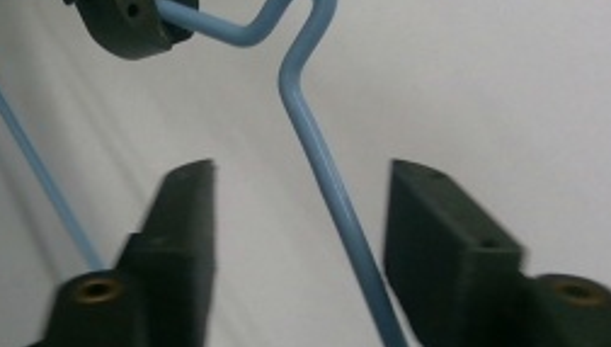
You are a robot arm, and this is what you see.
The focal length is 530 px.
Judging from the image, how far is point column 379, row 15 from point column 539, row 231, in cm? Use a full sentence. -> A string stretched from point column 379, row 15 to point column 539, row 231 would measure 16.0 cm.
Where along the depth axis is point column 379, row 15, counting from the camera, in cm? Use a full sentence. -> Point column 379, row 15 sits 33.9 cm from the camera.
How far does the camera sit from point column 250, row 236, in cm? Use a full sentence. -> In camera coordinates, point column 250, row 236 has a depth of 25.0 cm.
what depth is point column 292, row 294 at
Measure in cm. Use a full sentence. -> Looking through the camera, point column 292, row 294 is about 23.8 cm away.
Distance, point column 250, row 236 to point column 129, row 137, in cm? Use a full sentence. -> The Euclidean distance from point column 250, row 236 to point column 129, row 137 measures 8.4 cm.
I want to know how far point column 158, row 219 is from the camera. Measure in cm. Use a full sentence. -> Looking through the camera, point column 158, row 219 is about 8.1 cm away.
